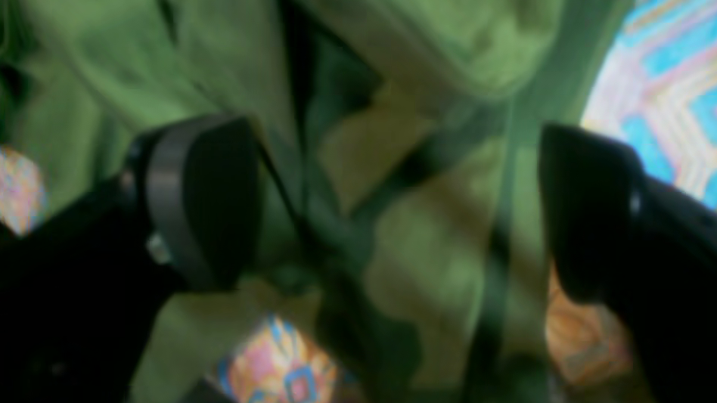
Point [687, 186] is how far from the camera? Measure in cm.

9.3

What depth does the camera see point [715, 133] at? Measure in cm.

8.9

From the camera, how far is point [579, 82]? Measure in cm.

9.0

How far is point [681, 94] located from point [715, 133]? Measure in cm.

1.2

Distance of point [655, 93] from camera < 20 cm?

Yes

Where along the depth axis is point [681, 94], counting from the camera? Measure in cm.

9.2

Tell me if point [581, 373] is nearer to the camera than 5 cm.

No

